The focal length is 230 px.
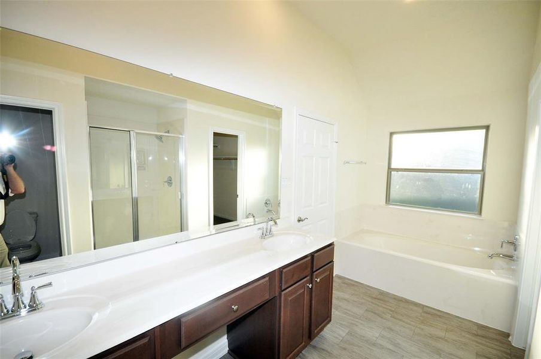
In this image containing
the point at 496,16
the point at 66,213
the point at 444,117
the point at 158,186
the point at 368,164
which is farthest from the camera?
the point at 368,164

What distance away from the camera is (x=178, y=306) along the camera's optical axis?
3.11 ft

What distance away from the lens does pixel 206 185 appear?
169 centimetres

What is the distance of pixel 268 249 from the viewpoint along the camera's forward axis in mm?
1687

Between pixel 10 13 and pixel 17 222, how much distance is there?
848 mm

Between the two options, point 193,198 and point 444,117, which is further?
point 444,117

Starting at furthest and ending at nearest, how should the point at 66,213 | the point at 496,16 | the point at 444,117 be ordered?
the point at 444,117 → the point at 496,16 → the point at 66,213

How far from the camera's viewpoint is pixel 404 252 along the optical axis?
318cm

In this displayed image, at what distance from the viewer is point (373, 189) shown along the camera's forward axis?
3.73m

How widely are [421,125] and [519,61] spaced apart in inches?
43.1

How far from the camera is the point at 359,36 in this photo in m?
2.60

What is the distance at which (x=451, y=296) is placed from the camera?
235 centimetres

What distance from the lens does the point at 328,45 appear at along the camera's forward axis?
2.64m

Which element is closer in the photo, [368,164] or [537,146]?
[537,146]

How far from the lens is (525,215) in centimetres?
199

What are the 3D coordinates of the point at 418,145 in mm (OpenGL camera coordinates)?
(2213, 516, -3381)

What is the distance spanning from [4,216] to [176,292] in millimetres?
778

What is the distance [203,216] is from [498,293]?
2798mm

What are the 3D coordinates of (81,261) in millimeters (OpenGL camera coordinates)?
(-919, -401, -1098)

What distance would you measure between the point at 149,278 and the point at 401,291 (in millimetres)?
2735

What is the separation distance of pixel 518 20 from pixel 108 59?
3346mm

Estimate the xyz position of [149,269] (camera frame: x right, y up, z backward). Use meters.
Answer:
(-0.68, -0.51, -1.27)

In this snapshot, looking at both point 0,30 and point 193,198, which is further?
point 193,198
